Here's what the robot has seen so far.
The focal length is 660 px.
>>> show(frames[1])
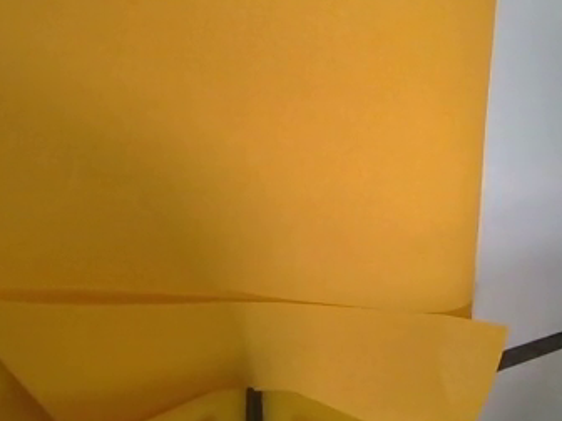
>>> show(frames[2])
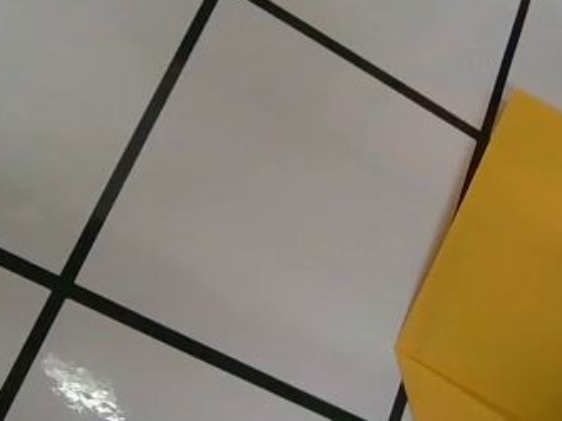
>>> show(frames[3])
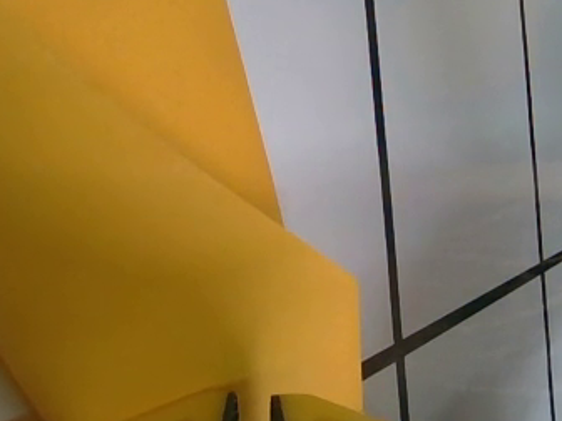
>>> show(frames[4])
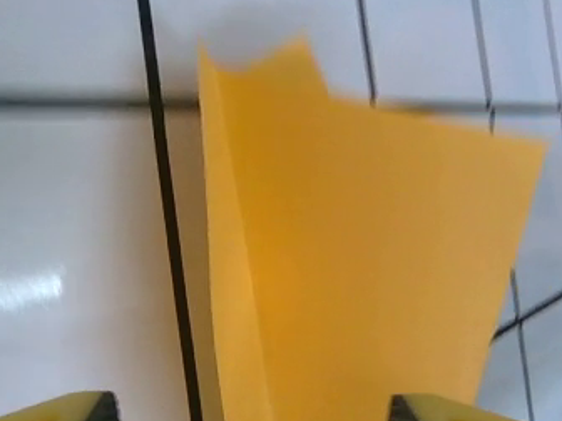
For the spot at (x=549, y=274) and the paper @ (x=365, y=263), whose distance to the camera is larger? the spot at (x=549, y=274)
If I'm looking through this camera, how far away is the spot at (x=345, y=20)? 0.228 m
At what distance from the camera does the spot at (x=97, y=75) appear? 0.149 m
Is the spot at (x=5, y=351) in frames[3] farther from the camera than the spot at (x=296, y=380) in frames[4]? no
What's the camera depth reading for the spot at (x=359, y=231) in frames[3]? 0.140 m
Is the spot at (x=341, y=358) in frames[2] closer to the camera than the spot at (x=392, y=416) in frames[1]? no
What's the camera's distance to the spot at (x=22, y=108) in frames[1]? 0.073 m
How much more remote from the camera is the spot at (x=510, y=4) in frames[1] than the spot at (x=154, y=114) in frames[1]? 0.044 m
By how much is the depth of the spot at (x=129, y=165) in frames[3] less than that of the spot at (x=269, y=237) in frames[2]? 0.105 m
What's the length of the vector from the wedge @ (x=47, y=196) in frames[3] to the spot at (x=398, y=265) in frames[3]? 0.097 m
